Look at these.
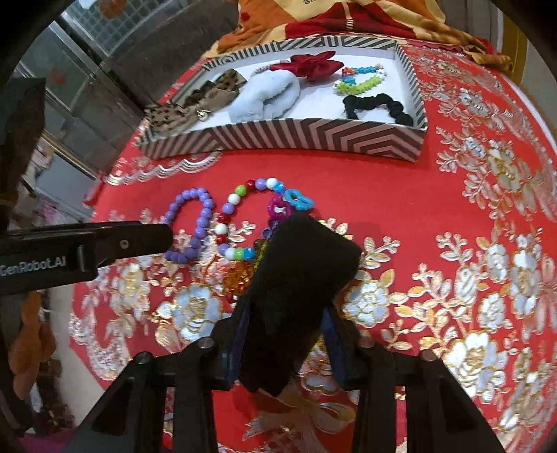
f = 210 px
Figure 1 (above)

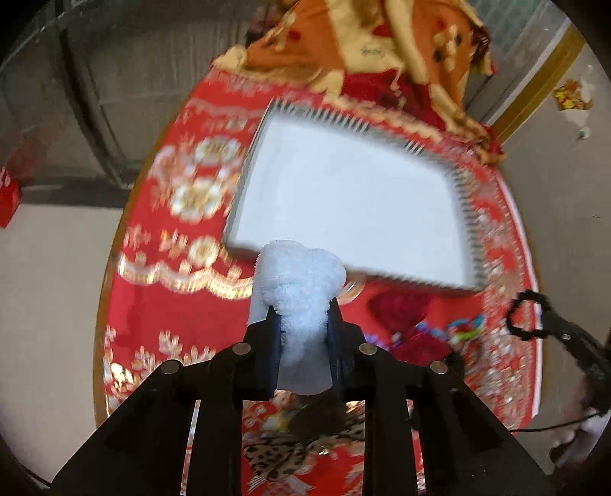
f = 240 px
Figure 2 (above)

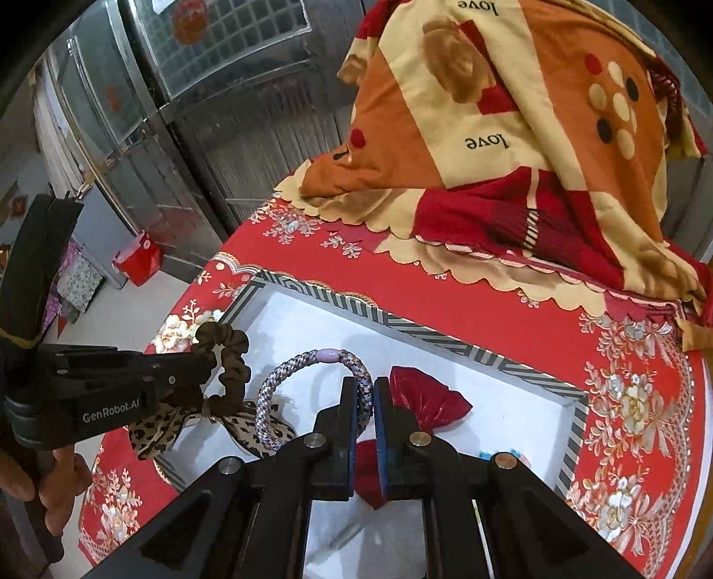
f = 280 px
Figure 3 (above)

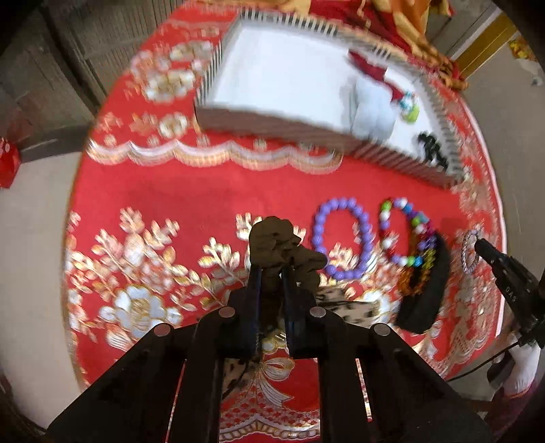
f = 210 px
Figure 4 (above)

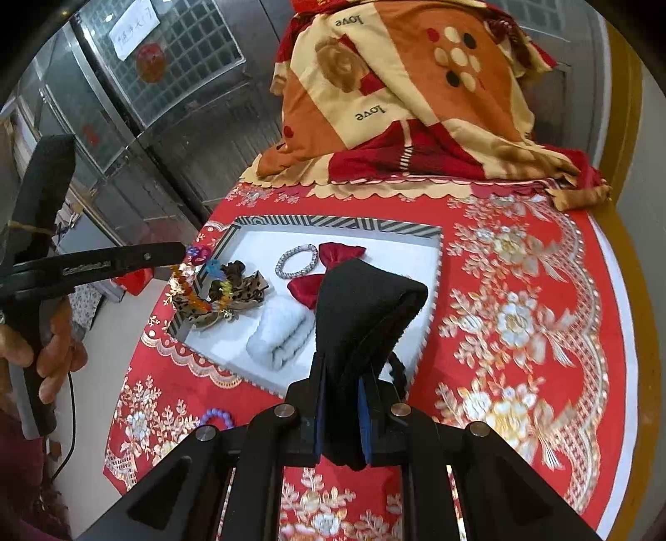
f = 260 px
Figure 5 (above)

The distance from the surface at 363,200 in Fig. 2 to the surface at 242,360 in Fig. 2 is 258 millimetres.
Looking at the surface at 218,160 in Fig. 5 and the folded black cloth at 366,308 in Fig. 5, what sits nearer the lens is the folded black cloth at 366,308 in Fig. 5.
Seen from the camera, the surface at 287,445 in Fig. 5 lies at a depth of 68 millimetres.
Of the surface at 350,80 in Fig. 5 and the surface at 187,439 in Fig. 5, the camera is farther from the surface at 350,80 in Fig. 5.
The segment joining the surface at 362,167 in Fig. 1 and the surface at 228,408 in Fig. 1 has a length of 209 millimetres.
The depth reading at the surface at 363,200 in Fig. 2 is 290 millimetres.
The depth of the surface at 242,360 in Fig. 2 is 74 millimetres.
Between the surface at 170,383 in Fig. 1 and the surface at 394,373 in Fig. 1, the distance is 83 millimetres.
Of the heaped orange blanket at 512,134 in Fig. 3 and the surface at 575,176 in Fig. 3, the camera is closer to the surface at 575,176 in Fig. 3.
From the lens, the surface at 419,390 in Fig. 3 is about 197 millimetres away.
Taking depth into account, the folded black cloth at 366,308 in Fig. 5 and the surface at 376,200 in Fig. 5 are 319 millimetres apart.
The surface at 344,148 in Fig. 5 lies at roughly 445 millimetres from the camera.
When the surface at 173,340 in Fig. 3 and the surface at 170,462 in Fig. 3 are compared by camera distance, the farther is the surface at 173,340 in Fig. 3.
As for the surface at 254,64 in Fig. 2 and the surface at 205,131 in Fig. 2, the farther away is the surface at 254,64 in Fig. 2.
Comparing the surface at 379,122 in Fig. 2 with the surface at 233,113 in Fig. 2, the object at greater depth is the surface at 379,122 in Fig. 2.
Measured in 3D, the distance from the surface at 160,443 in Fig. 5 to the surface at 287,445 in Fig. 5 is 353 millimetres.
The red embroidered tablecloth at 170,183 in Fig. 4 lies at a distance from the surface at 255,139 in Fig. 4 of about 86 millimetres.
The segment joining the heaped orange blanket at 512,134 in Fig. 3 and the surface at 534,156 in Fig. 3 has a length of 42 millimetres.
